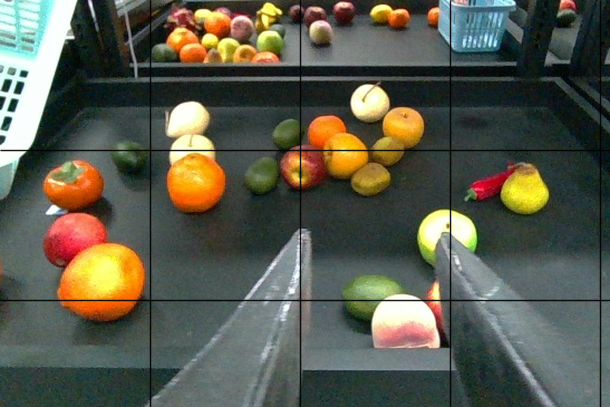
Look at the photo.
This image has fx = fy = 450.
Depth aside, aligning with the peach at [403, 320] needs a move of 3 inches right and 14 inches down.
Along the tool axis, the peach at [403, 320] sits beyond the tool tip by 10 inches.
